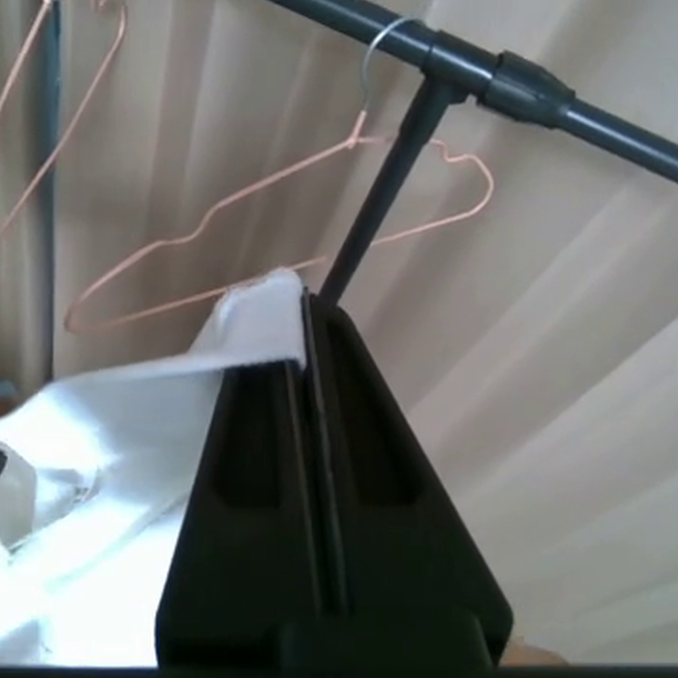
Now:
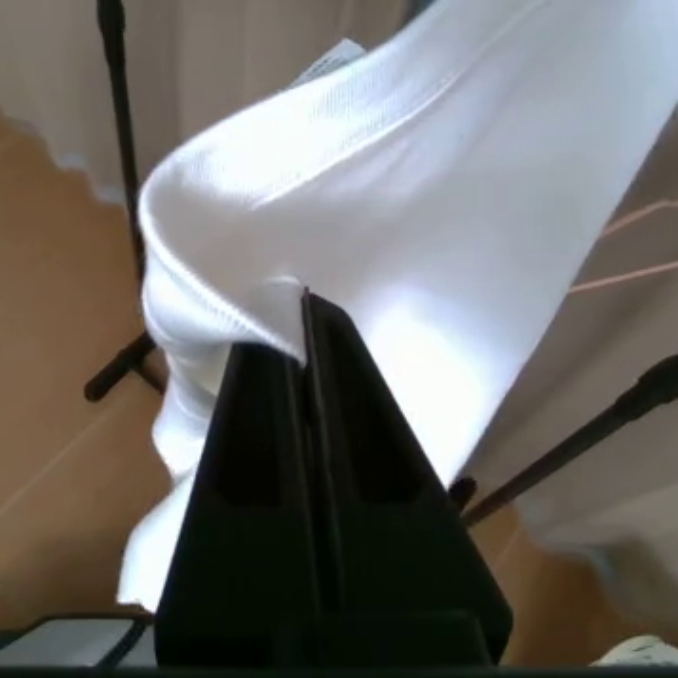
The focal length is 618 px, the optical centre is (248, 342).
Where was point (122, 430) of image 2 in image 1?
out of view
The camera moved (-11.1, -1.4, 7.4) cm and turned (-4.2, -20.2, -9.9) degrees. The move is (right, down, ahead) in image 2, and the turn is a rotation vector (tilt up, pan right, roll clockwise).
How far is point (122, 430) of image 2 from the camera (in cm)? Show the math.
Same point in image 1: out of view, so can't triangulate
Estimated depth ≈ 136.4 cm
